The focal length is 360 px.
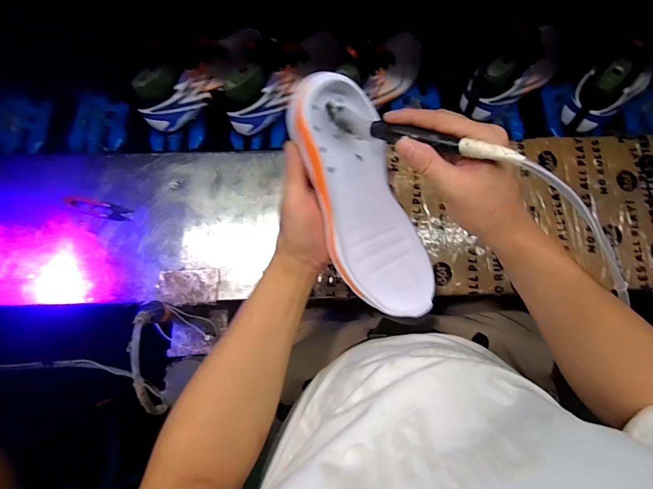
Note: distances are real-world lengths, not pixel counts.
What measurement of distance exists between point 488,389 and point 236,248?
1.258 ft

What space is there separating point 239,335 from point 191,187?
303 millimetres

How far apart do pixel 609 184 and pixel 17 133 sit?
3.188ft

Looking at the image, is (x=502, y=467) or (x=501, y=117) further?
(x=501, y=117)

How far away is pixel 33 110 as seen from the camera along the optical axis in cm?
66.7

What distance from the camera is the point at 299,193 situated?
0.36 meters

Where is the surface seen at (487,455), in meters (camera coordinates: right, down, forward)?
(0.111, 0.144, 0.254)

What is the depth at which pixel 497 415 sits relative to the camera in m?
0.30

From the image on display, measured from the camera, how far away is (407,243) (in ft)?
1.27

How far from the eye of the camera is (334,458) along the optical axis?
26.1cm

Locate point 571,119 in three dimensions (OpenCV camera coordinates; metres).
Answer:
(0.403, -0.206, 0.555)

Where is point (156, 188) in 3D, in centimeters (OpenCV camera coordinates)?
(-26.3, -9.0, 58.3)

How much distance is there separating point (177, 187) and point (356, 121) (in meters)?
0.36

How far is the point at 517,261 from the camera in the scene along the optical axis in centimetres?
29.6

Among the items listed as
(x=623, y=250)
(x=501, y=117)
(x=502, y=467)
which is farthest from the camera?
(x=501, y=117)

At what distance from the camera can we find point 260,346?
14.56 inches

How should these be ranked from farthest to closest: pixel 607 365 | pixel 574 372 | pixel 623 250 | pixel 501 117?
pixel 501 117 > pixel 623 250 > pixel 574 372 > pixel 607 365

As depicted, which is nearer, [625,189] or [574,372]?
[574,372]

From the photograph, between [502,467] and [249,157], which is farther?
[249,157]

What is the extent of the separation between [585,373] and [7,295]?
72.7 centimetres

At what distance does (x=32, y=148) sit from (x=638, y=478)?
852 mm

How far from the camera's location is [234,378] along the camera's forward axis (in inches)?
14.26

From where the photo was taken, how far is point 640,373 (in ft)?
0.94
